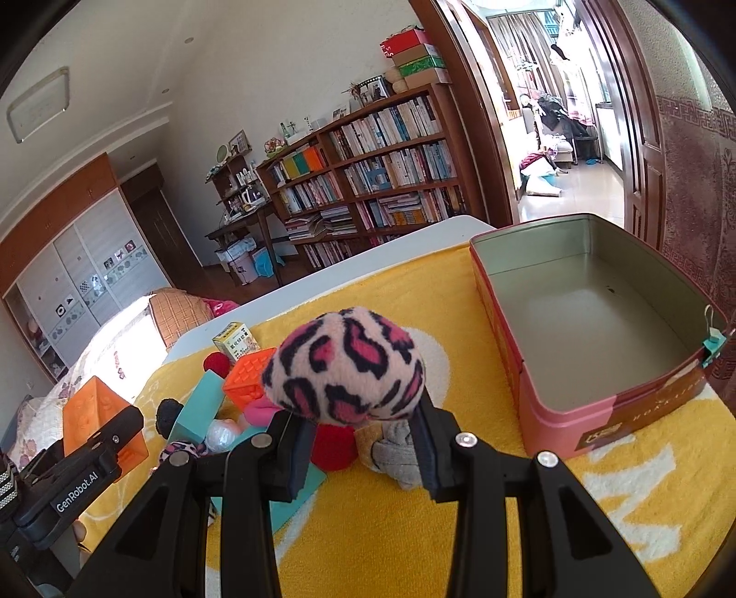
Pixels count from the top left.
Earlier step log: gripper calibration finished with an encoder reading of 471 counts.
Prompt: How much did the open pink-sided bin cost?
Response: Can't tell the price from a photo.

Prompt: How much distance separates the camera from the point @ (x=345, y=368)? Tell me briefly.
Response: Roughly 7.7 cm.

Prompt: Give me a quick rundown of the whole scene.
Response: A gripper is working over a table covered with a yellow cloth, with a pile of colorful soft items and blocks on it and an open, empty bin to the right. Behind the table is a room with a full bookcase, a wardrobe with sliding doors, and an open doorway to a bright room.

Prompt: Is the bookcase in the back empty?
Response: No, its shelves are full of books.

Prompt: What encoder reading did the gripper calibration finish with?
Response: 471 counts

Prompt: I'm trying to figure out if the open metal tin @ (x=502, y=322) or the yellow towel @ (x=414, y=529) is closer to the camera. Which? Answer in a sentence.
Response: It's the yellow towel.

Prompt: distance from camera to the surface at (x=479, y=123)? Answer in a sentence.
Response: It's roughly 113.5 cm from the lens.

